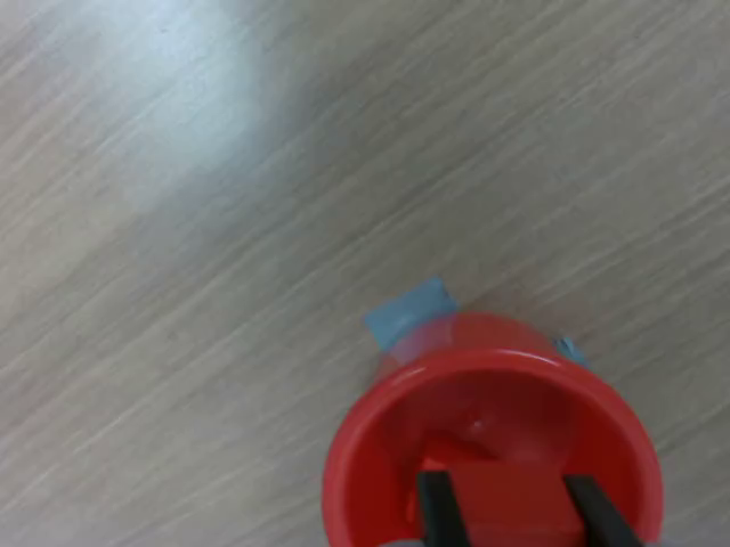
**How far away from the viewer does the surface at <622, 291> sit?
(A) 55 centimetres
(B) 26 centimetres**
(B)

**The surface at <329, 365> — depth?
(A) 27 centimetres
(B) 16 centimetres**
(A)

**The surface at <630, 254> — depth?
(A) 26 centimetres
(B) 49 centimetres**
(A)

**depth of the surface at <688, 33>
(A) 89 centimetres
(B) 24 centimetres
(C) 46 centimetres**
(B)

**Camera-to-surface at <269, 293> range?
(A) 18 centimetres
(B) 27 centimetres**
(B)

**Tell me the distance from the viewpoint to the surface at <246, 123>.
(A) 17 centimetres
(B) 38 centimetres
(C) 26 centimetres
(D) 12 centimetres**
(C)

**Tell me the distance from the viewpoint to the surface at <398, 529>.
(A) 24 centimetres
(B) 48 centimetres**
(A)

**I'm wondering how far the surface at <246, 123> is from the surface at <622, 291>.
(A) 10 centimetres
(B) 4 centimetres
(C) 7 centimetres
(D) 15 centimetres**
(D)

